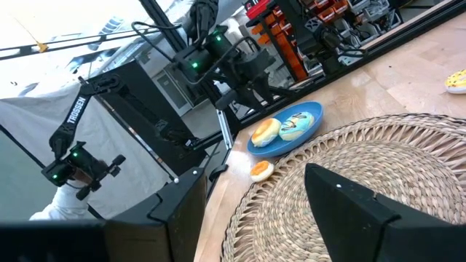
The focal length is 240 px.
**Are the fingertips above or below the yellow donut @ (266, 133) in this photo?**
below

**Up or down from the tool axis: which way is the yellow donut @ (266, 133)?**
down

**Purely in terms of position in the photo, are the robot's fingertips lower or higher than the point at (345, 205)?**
higher

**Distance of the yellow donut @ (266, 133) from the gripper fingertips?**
approx. 17.2 inches

